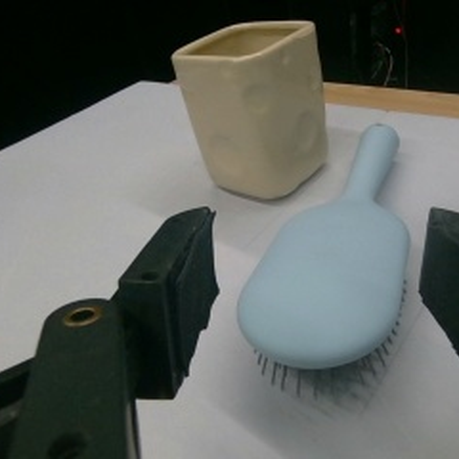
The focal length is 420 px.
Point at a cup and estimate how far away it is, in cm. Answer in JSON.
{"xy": [249, 69], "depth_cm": 24.8}
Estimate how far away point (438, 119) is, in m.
0.374
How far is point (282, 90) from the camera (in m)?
0.265
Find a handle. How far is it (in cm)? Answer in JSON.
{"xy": [377, 146], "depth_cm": 30.0}
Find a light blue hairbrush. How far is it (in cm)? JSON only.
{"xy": [322, 293], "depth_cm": 17.5}
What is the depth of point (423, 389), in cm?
18.4
